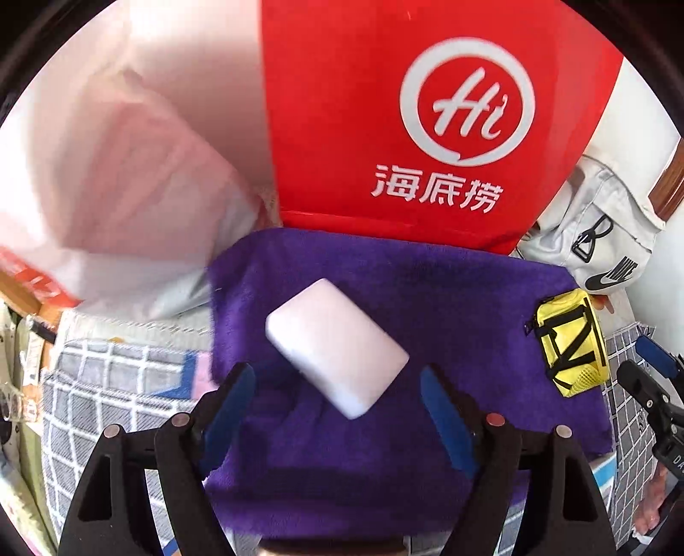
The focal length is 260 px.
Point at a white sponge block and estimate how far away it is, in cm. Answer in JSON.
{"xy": [337, 347], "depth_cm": 15.3}
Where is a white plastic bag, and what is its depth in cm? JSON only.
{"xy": [128, 192], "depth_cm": 8.9}
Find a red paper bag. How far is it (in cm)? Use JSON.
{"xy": [342, 128], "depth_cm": 12.5}
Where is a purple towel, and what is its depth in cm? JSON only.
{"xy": [449, 291], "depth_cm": 21.9}
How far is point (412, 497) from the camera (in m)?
0.138
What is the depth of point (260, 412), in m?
0.145
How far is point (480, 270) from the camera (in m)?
0.212
